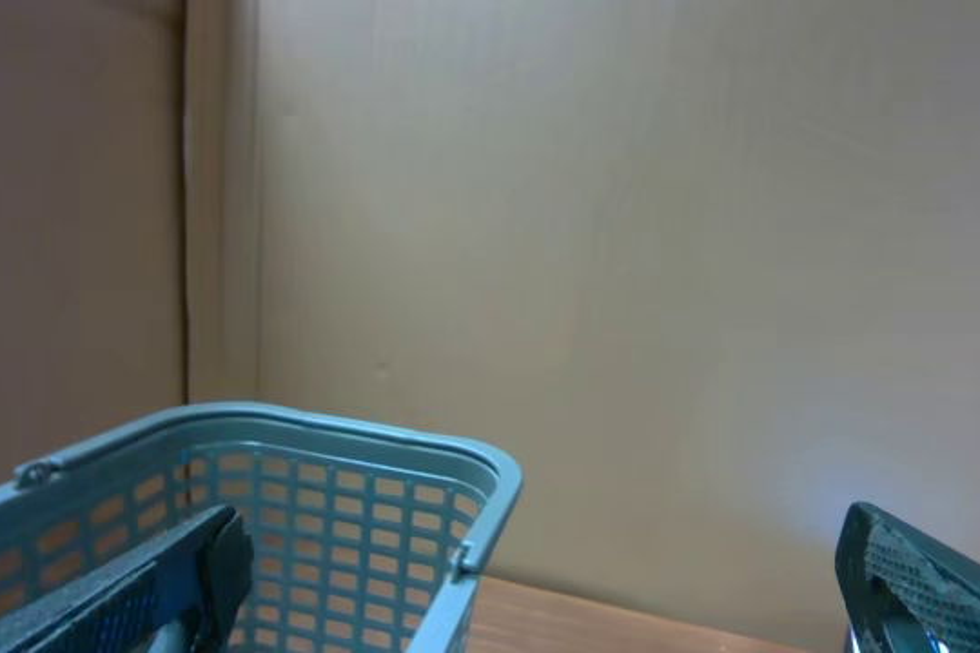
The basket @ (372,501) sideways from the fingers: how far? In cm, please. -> left by 14.5 cm
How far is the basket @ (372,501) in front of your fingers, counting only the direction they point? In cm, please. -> 30.6 cm
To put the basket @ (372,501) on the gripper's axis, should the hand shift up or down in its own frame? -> down
